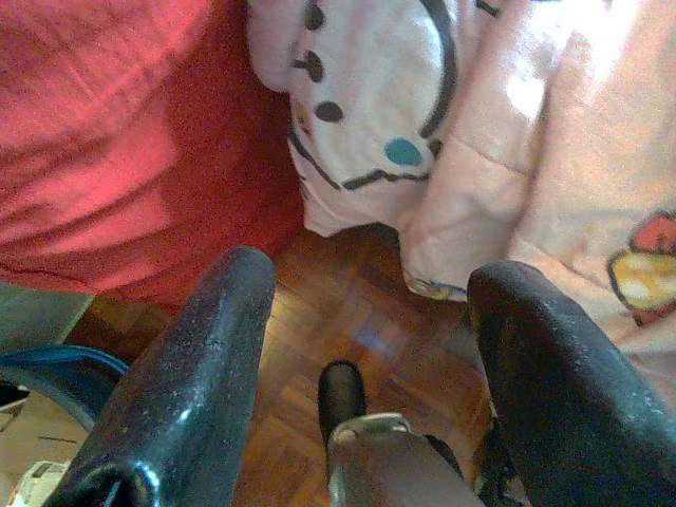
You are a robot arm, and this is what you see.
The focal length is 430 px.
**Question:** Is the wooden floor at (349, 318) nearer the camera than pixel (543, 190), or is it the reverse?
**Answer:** pixel (543, 190)

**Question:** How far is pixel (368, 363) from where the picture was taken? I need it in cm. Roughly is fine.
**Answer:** ~65 centimetres

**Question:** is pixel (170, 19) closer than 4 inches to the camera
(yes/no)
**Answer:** no

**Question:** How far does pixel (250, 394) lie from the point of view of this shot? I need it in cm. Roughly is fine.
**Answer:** ~8 centimetres

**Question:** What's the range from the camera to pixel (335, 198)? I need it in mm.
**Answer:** ~378 millimetres

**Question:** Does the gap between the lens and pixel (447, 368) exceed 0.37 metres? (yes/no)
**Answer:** yes

